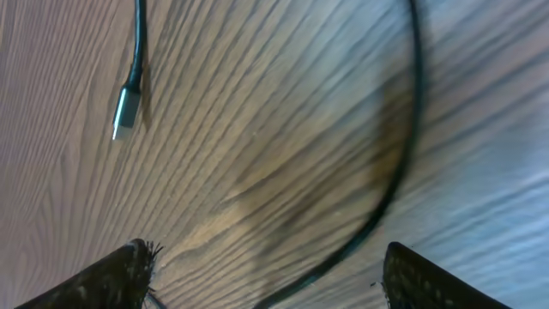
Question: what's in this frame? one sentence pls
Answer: A black cable lies on a wood-grain surface with a metal-tipped connector at the upper left, and dark gripper tips show at the bottom corners.

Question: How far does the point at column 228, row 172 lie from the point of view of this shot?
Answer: 15.8 centimeters

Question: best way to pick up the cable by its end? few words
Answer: Grip the connector housing gently

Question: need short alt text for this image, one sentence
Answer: Black cable with a metal-tipped connector on a wood-grain surface, seen from between gripper fingers.

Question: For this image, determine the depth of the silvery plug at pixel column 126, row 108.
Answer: 16.5 centimeters

